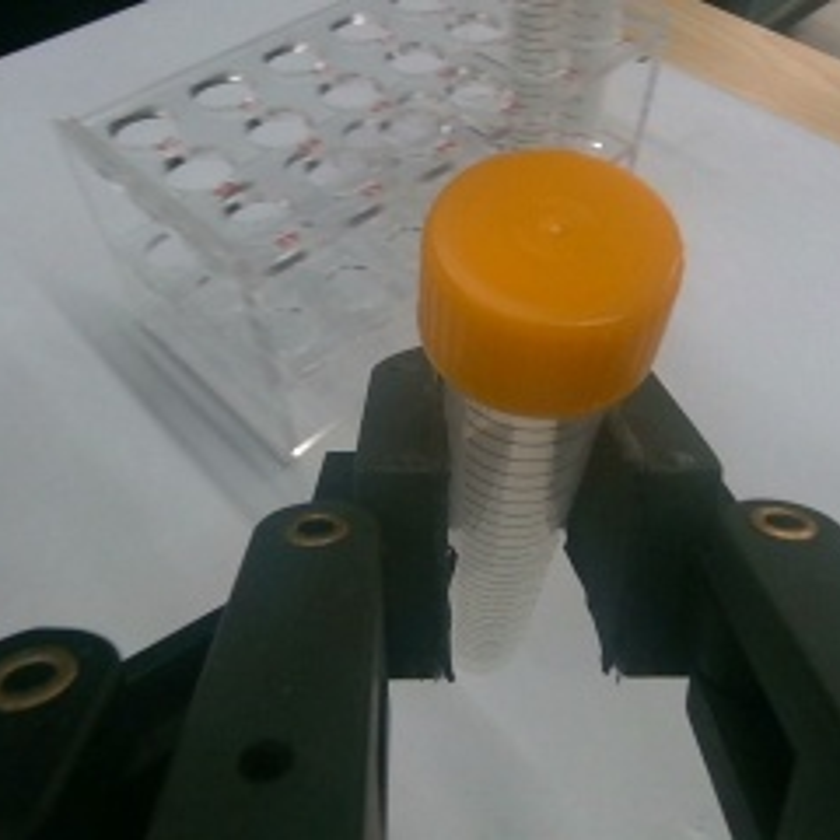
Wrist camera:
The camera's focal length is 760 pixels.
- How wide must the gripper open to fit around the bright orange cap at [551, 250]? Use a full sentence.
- The breadth of the bright orange cap at [551, 250] is about 17 mm.
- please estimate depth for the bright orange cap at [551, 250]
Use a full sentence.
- From where the picture was taken, the bright orange cap at [551, 250] is about 52 mm away.
